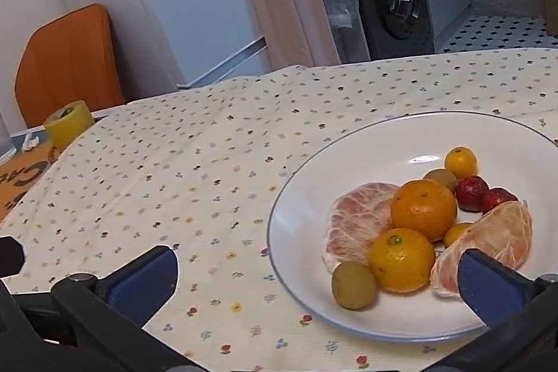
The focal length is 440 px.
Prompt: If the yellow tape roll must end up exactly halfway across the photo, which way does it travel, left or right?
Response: right

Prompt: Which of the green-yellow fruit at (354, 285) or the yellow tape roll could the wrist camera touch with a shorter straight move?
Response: the green-yellow fruit

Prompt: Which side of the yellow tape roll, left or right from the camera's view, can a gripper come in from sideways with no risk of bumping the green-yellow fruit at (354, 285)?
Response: left

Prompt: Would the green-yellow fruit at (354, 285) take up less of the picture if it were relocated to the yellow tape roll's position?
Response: yes

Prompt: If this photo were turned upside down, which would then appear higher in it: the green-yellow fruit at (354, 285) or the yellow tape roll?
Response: the green-yellow fruit

